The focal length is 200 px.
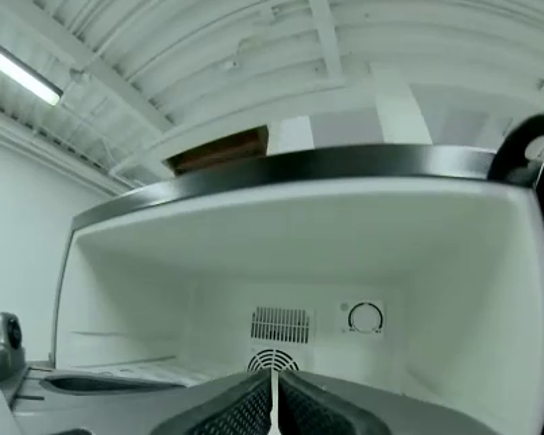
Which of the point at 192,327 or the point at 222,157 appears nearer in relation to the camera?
the point at 192,327

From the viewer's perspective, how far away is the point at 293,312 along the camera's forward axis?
0.31 metres

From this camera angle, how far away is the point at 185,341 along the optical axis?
34.3 cm

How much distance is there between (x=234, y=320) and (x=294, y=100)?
1966 millimetres

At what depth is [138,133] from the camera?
2536mm

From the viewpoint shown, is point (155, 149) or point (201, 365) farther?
point (155, 149)

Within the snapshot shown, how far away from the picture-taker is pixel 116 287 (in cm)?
24.4

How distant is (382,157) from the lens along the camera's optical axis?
0.10 metres

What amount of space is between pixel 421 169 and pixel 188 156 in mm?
2986

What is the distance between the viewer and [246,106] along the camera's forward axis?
75.55 inches

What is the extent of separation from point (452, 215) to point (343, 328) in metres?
0.25

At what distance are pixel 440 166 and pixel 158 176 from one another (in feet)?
11.39

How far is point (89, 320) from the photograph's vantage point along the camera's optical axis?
0.638 feet

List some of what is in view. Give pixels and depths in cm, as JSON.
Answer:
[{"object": "fan vent", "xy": [273, 327], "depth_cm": 30.8}, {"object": "dial", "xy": [365, 319], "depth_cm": 26.8}]

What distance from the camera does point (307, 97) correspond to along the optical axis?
1776mm

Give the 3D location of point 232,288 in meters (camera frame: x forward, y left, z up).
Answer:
(0.359, 0.074, -0.130)

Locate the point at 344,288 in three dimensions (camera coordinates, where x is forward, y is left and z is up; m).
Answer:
(0.301, -0.118, -0.110)
